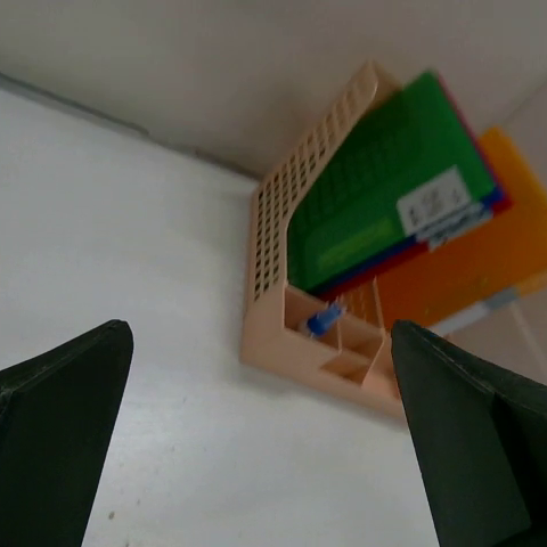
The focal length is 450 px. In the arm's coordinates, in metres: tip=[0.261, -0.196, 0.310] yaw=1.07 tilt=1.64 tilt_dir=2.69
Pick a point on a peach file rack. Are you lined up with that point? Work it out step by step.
Peach file rack: at (347, 364)
Where the gripper would land, going straight down: (32, 530)
Gap right in the picture: about 0.281 m
Gap up in the picture: about 0.218 m
Picture right, in the arm's axes = (cos(yaw), sin(yaw)) = (cos(1.07), sin(1.07)) = (0.480, 0.877)
Picture up, in the arm's axes = (-sin(yaw), cos(yaw)) = (-0.877, 0.480)
Move = gap right * picture right + gap up * picture up = 0.281 * (0.480, 0.877) + 0.218 * (-0.877, 0.480) = (-0.056, 0.351) m
Target = tip + move = (0.261, -0.196) + (-0.056, 0.351) = (0.205, 0.155) m
Length of the move = sqrt((-0.056)^2 + 0.351^2) = 0.355 m
Lined up (within 0.02 m)? 0.355 >= 0.02, so no
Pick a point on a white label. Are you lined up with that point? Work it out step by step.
White label: at (440, 196)
Where the gripper would land, going straight down: (32, 530)
Gap right in the picture: about 0.233 m
Gap up in the picture: about 0.291 m
Picture right, in the arm's axes = (cos(yaw), sin(yaw)) = (cos(1.07), sin(1.07)) = (0.480, 0.877)
Picture up, in the arm's axes = (-sin(yaw), cos(yaw)) = (-0.877, 0.480)
Move = gap right * picture right + gap up * picture up = 0.233 * (0.480, 0.877) + 0.291 * (-0.877, 0.480) = (-0.143, 0.344) m
Target = tip + move = (0.261, -0.196) + (-0.143, 0.344) = (0.118, 0.148) m
Length of the move = sqrt((-0.143)^2 + 0.344^2) = 0.373 m
Lined up (within 0.02 m)? 0.373 >= 0.02, so no
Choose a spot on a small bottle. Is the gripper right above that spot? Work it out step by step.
Small bottle: at (316, 325)
Where the gripper would land, going straight down: (32, 530)
Gap right in the picture: about 0.203 m
Gap up in the picture: about 0.221 m
Picture right, in the arm's axes = (cos(yaw), sin(yaw)) = (cos(1.07), sin(1.07)) = (0.480, 0.877)
Picture up, in the arm's axes = (-sin(yaw), cos(yaw)) = (-0.877, 0.480)
Move = gap right * picture right + gap up * picture up = 0.203 * (0.480, 0.877) + 0.221 * (-0.877, 0.480) = (-0.096, 0.284) m
Target = tip + move = (0.261, -0.196) + (-0.096, 0.284) = (0.165, 0.088) m
Length of the move = sqrt((-0.096)^2 + 0.284^2) = 0.300 m
Lined up (within 0.02 m)? 0.300 >= 0.02, so no
